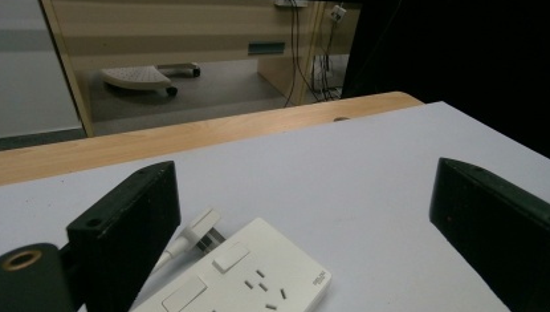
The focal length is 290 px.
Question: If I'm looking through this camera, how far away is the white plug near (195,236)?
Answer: I'd estimate 23.7 centimetres.

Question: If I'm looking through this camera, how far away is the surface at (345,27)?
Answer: I'd estimate 159.3 centimetres.

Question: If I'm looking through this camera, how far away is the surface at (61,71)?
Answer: I'd estimate 114.8 centimetres.

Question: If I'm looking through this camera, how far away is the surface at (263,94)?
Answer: I'd estimate 188.9 centimetres.

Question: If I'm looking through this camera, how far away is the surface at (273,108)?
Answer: I'd estimate 176.0 centimetres.

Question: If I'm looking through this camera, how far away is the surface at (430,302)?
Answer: I'd estimate 25.0 centimetres.

